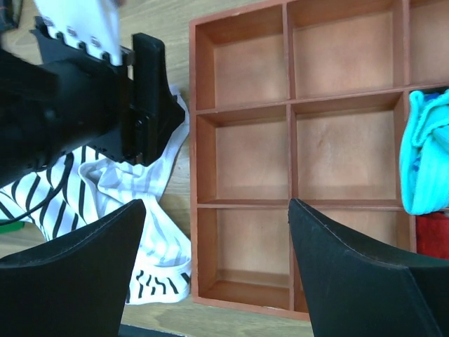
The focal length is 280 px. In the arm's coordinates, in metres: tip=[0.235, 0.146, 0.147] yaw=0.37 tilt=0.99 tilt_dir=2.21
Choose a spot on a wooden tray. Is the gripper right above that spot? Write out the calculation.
Wooden tray: at (302, 83)
Going straight down, the gripper lands at: (266, 199)
Gap right in the image ≈ 0.034 m
Gap up in the image ≈ 0.108 m
Image right, in the arm's axes = (cos(yaw), sin(yaw)) = (cos(0.37), sin(0.37)) = (0.932, 0.362)
Image up, in the arm's axes = (-sin(yaw), cos(yaw)) = (-0.362, 0.932)
Move = gap right × image right + gap up × image up = 0.034 × (0.932, 0.362) + 0.108 × (-0.362, 0.932) = (-0.007, 0.113) m
New position = tip + move = (0.235, 0.146) + (-0.007, 0.113) = (0.228, 0.259) m
Length of the move = √((-0.007)² + 0.113²) = 0.113 m
Lined up (within 0.02 m)? 0.113 ≥ 0.02, so no
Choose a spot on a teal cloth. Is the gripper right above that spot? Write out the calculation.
Teal cloth: at (424, 147)
Going straight down, the gripper lands at: (266, 199)
Gap right in the image ≈ 0.114 m
Gap up in the image ≈ 0.034 m
Image right, in the arm's axes = (cos(yaw), sin(yaw)) = (cos(0.37), sin(0.37)) = (0.932, 0.362)
Image up, in the arm's axes = (-sin(yaw), cos(yaw)) = (-0.362, 0.932)
Move = gap right × image right + gap up × image up = 0.114 × (0.932, 0.362) + 0.034 × (-0.362, 0.932) = (0.094, 0.073) m
New position = tip + move = (0.235, 0.146) + (0.094, 0.073) = (0.329, 0.219) m
Length of the move = √(0.094² + 0.073²) = 0.119 m
Lined up (within 0.02 m)? 0.119 ≥ 0.02, so no
